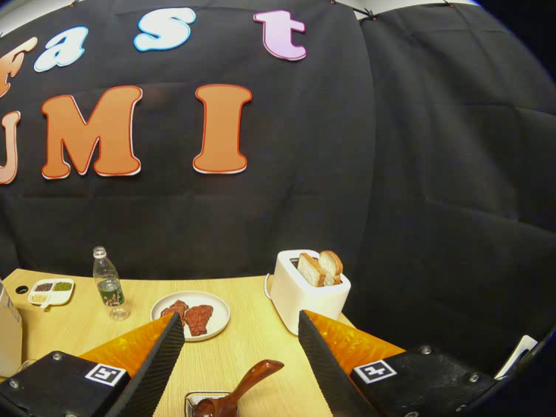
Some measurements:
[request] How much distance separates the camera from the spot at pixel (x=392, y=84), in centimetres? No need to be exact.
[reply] 70 centimetres.
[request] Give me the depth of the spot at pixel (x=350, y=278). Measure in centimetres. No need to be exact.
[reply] 96 centimetres.
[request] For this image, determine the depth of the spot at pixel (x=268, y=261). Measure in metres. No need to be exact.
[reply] 0.83 metres.
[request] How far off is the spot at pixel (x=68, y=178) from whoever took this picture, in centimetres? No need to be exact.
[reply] 49 centimetres.
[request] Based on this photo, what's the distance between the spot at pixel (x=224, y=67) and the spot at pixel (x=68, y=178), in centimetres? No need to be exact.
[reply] 62 centimetres.
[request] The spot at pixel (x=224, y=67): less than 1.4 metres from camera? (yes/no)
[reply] Yes.
